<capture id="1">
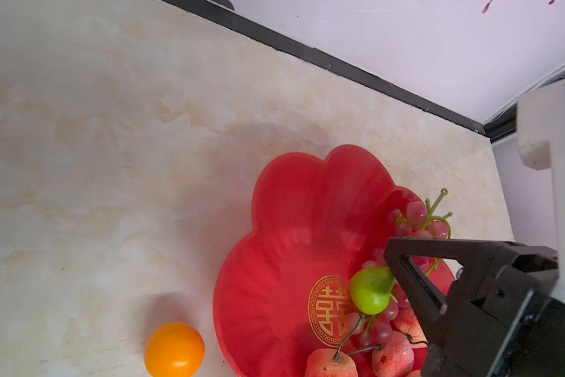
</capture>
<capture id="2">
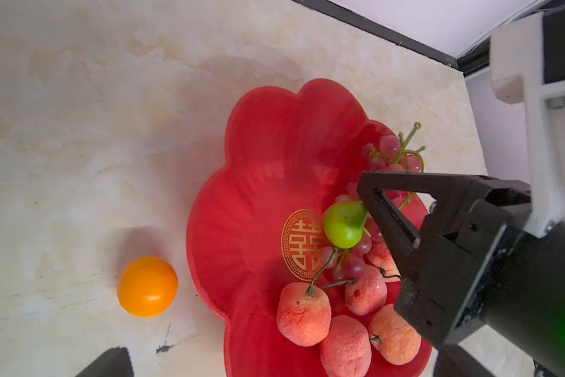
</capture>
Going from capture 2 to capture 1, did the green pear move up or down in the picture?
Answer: down
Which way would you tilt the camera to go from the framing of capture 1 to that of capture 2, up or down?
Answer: down
